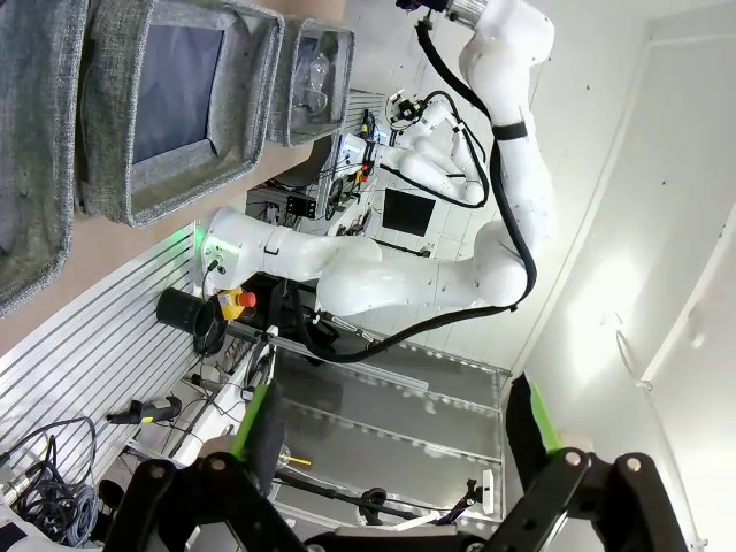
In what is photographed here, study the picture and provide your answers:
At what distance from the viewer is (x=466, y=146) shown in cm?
180.3

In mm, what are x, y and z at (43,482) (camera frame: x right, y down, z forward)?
(-525, 318, 455)

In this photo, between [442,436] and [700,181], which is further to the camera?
[442,436]

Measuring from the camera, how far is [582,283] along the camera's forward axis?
3.219 m

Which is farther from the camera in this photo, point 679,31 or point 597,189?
point 597,189

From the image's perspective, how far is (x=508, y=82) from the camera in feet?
1.797

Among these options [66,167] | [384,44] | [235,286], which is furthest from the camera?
[384,44]

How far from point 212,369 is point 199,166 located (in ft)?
2.455

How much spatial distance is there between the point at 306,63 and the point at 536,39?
1.449ft

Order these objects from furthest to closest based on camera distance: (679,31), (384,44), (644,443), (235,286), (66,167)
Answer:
(384,44) > (679,31) > (644,443) > (235,286) > (66,167)

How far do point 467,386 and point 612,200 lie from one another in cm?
218.7

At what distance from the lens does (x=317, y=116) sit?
85.3 cm

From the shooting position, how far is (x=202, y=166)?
20.60 inches

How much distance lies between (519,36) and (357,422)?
3029 millimetres

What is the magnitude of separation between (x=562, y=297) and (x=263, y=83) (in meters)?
3.625

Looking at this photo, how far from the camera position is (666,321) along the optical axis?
1869 mm

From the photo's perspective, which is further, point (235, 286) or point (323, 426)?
point (323, 426)

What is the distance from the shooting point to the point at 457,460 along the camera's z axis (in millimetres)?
2987

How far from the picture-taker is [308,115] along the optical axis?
849 mm

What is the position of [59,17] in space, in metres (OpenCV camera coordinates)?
(-0.200, -0.169, 0.169)

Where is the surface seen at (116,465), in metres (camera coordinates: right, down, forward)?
(-0.572, 0.407, 0.745)

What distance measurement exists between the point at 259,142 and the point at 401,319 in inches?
141.75

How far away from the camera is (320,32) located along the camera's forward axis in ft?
2.411
